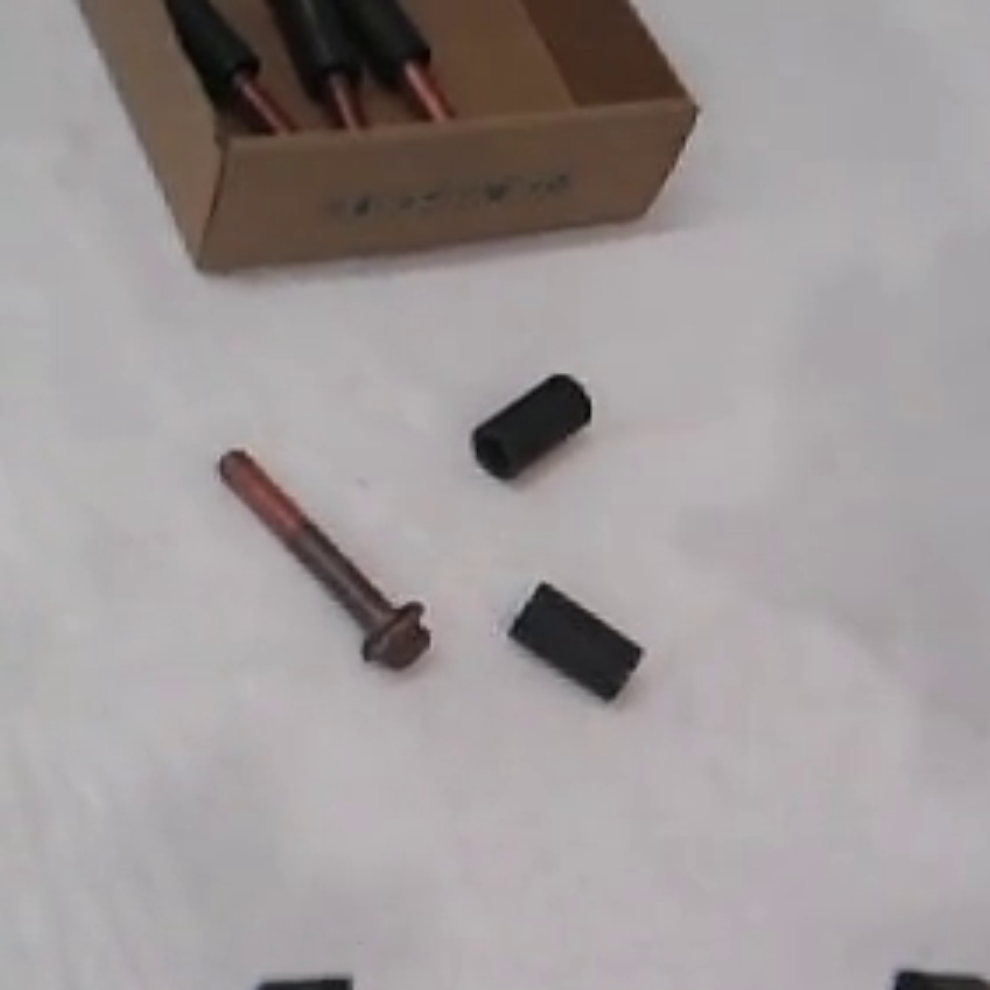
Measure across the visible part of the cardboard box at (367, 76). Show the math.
Actual span ≈ 16.7 cm
Edges: (113, 76), (676, 76)
Span in pixels = 676 - 113 = 563 px
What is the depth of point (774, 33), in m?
0.633
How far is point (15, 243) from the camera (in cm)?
47.7
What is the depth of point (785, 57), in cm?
62.8
